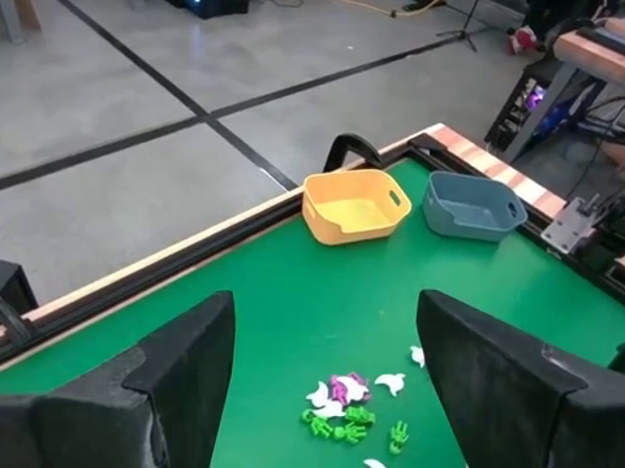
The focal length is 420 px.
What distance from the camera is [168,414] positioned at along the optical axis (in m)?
0.06

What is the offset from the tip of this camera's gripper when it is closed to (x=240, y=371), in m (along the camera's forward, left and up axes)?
(0.363, 0.086, -0.136)

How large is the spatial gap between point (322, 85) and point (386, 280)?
2.70 m

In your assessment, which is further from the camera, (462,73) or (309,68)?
(462,73)

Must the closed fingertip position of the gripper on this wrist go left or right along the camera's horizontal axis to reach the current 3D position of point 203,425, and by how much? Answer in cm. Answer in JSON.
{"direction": "left", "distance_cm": 2.4}

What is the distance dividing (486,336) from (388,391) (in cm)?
45.0

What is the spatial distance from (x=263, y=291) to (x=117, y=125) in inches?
80.89

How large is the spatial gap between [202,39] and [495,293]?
10.470 feet

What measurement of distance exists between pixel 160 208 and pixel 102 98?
1001mm

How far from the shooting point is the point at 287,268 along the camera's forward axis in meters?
0.59

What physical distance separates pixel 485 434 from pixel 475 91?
12.783 ft

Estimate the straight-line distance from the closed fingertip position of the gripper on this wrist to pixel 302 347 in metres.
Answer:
0.42

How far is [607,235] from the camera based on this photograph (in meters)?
0.69

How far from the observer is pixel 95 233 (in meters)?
1.69

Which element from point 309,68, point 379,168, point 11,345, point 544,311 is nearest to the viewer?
point 11,345

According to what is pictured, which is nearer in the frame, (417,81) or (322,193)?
(322,193)

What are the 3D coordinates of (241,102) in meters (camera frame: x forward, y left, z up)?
(2.671, 0.455, 0.841)

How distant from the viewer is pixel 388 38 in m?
3.97

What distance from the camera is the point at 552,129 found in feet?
9.65

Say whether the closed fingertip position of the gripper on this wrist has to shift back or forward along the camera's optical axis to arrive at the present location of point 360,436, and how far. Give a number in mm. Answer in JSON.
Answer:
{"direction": "forward", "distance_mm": 334}

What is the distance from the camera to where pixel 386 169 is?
0.82 metres

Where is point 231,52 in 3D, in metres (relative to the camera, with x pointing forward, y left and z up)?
(3.129, 0.611, 1.358)

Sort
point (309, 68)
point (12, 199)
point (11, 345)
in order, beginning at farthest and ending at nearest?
point (309, 68), point (12, 199), point (11, 345)

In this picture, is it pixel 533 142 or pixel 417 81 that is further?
pixel 417 81

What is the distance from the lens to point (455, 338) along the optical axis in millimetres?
88

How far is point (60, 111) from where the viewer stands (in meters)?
2.21

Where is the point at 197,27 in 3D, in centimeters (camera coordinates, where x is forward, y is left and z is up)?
(329.0, 91.4, 163.3)
